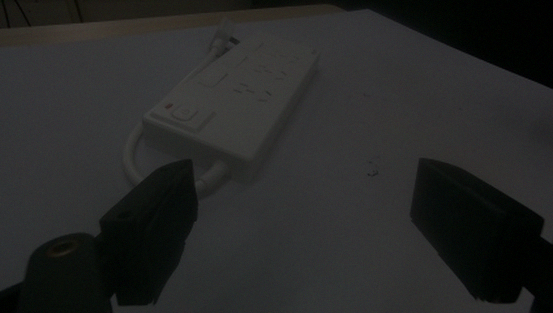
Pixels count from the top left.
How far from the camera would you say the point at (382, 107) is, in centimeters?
31.5
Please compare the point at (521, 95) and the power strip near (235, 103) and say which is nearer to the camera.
power strip near (235, 103)
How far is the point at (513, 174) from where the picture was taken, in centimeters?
26.9
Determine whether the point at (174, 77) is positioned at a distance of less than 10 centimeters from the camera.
Nope
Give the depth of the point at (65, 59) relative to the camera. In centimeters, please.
26.8
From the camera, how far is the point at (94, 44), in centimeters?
29.7
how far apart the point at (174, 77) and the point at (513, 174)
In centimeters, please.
34.3
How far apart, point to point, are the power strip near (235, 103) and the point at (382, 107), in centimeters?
17.6
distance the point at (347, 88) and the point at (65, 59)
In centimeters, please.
29.4
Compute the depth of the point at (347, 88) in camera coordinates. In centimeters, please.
33.4
